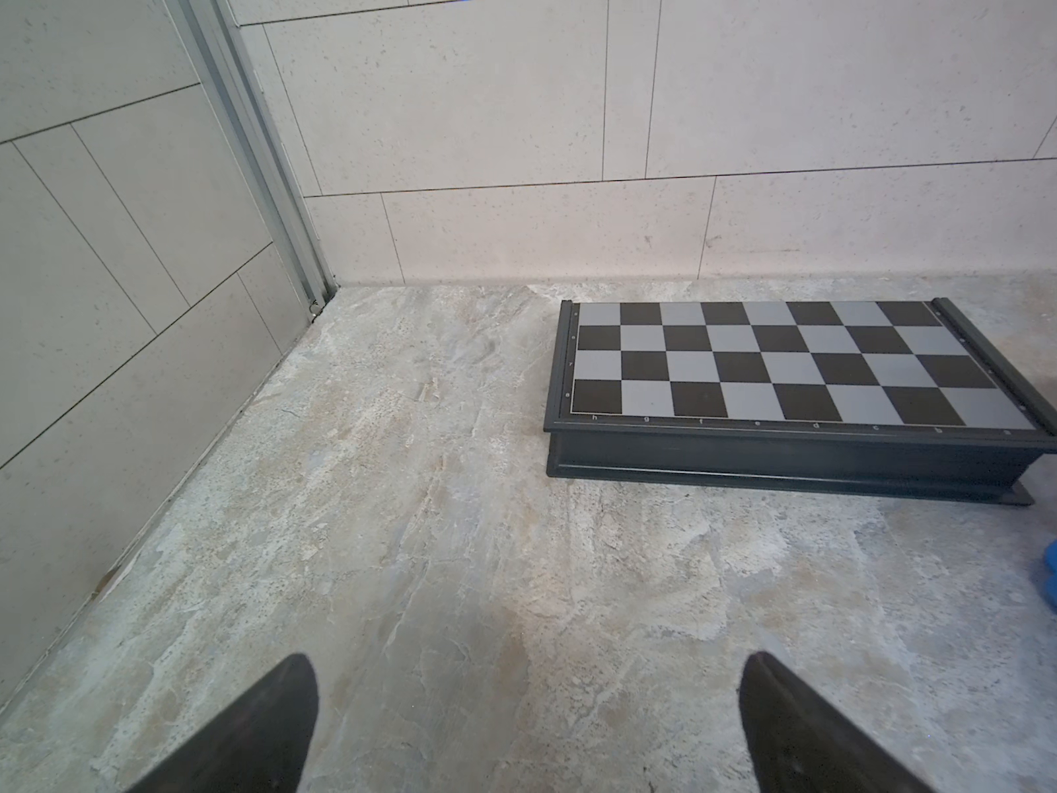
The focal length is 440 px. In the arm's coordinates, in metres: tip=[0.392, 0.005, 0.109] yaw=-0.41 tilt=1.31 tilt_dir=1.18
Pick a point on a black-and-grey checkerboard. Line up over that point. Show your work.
Black-and-grey checkerboard: at (863, 361)
Where the gripper would land: (559, 777)
Gap right in the picture ≈ 0.180 m
Gap up in the picture ≈ 0.163 m
Picture right, in the arm's axes = (cos(yaw), sin(yaw)) = (cos(-0.41), sin(-0.41)) = (0.917, -0.399)
Picture up, in the arm's axes = (-sin(yaw), cos(yaw)) = (0.399, 0.917)
Move = gap right × picture right + gap up × picture up = 0.180 × (0.917, -0.399) + 0.163 × (0.399, 0.917) = (0.230, 0.078) m
Target = tip + move = (0.392, 0.005) + (0.230, 0.078) = (0.622, 0.083) m
Length of the move = √(0.230² + 0.078²) = 0.243 m
Already lined up (within 0.02 m)? 0.243 ≥ 0.02, so no
